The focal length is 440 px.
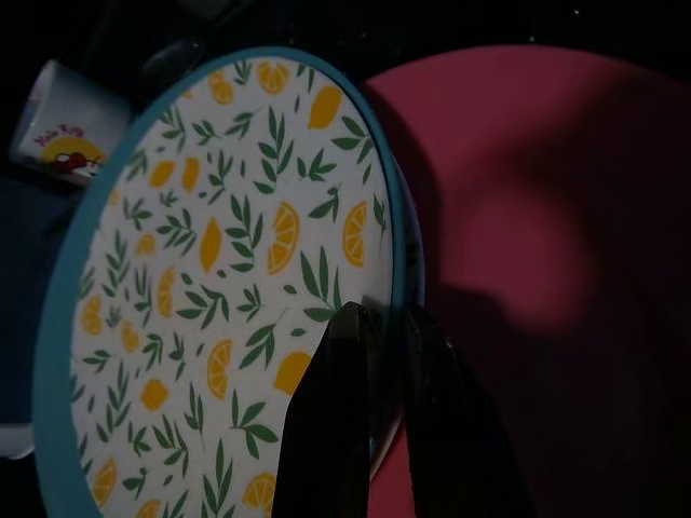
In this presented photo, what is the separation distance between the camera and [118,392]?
0.631 feet

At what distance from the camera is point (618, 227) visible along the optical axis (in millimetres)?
112

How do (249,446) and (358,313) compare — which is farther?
(249,446)

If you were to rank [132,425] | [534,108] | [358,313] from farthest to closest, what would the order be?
1. [132,425]
2. [534,108]
3. [358,313]

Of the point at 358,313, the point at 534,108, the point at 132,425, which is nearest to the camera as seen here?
the point at 358,313

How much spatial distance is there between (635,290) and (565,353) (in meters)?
0.023

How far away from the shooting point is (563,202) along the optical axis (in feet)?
0.401

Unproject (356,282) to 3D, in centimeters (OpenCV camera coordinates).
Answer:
(0.3, 0.7, 13.1)

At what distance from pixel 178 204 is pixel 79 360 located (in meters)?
0.093

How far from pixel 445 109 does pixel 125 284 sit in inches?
6.66

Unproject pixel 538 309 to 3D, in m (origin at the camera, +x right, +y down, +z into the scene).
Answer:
(0.052, 0.014, 0.119)

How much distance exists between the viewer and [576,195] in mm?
120

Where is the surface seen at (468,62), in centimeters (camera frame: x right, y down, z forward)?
(4.0, -6.4, 14.4)

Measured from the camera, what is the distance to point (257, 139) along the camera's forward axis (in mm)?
179

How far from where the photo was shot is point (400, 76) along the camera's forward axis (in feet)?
0.522

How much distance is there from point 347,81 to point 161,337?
0.131 meters

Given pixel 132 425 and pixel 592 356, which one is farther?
pixel 132 425

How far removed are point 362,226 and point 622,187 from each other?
0.071m

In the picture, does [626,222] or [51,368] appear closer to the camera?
[626,222]

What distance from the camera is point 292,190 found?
16.3cm

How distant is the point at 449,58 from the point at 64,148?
30.2 cm

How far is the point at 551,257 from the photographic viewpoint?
0.121 meters

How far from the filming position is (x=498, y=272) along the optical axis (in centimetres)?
12.7
